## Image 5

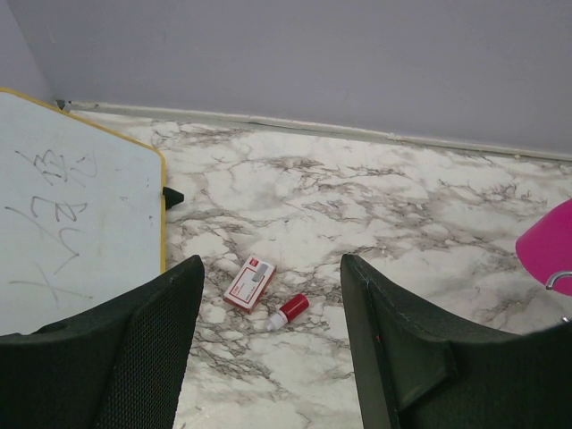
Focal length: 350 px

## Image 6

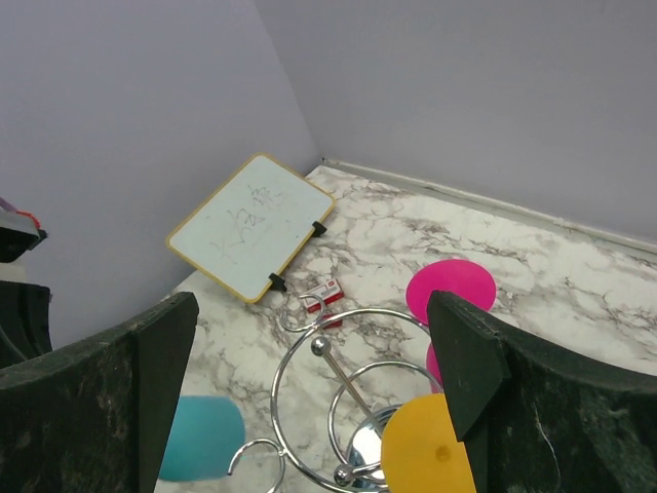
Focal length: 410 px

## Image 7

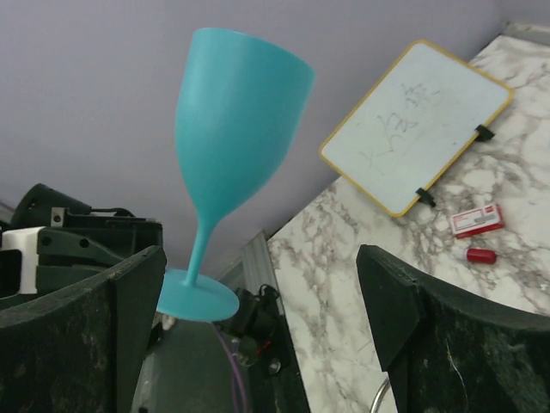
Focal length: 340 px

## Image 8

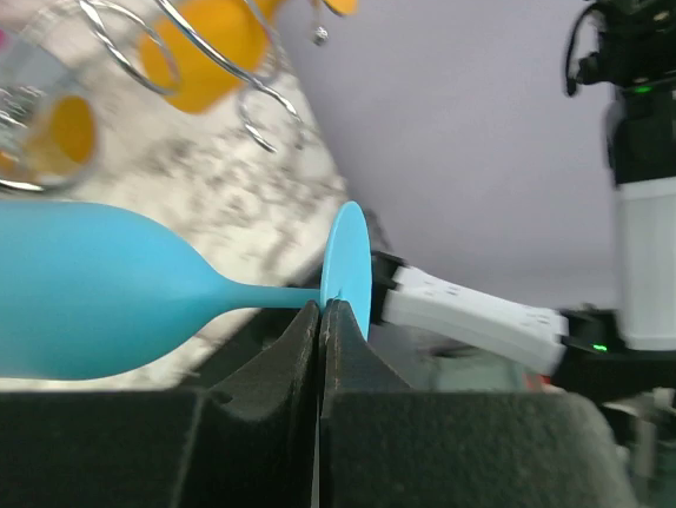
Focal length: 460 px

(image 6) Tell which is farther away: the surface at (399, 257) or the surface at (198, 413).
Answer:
the surface at (399, 257)
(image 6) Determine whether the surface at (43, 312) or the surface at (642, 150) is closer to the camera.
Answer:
the surface at (43, 312)
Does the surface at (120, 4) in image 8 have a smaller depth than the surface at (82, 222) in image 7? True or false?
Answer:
false
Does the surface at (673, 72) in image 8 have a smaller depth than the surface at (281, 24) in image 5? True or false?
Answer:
true
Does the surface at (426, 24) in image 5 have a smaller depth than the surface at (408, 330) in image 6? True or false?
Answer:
true
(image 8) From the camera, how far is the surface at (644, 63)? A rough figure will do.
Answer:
338 mm
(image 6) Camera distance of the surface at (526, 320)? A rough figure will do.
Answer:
559 mm
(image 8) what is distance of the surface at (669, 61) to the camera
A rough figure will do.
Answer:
332 mm
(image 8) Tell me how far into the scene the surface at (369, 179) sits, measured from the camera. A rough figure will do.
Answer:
849 mm
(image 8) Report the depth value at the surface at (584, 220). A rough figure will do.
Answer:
722 mm
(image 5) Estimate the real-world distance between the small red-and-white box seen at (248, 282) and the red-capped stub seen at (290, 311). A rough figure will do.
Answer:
62 mm
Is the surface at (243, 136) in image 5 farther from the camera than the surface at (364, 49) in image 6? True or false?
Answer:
false
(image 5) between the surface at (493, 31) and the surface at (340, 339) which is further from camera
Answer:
the surface at (493, 31)
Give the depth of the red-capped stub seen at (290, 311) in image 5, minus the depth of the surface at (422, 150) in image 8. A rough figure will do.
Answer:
-378 mm
